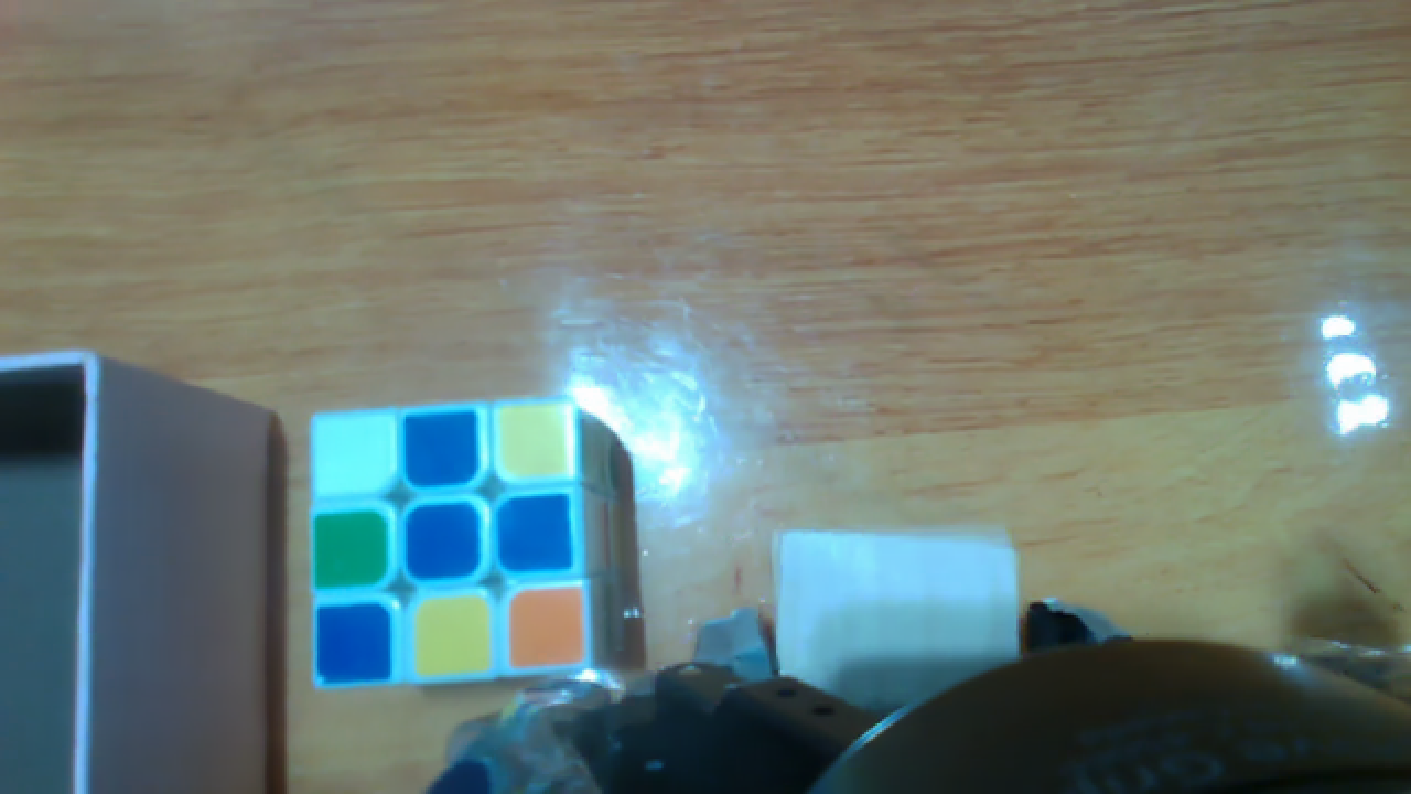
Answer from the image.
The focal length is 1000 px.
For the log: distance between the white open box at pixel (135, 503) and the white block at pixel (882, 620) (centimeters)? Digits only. 15.1
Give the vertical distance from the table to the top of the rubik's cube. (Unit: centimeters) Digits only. 5.7
